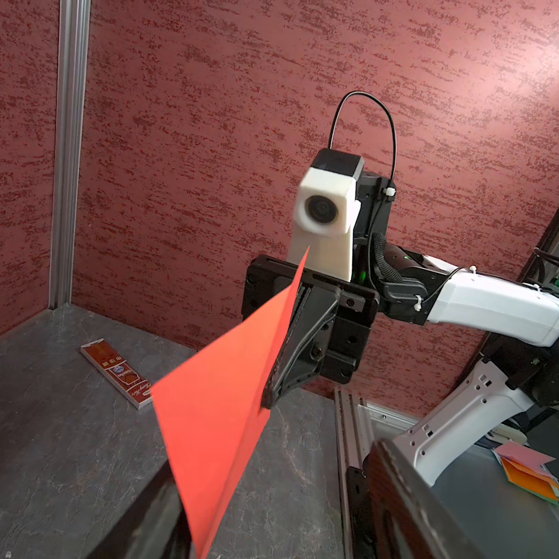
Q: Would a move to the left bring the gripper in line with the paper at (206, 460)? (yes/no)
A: yes
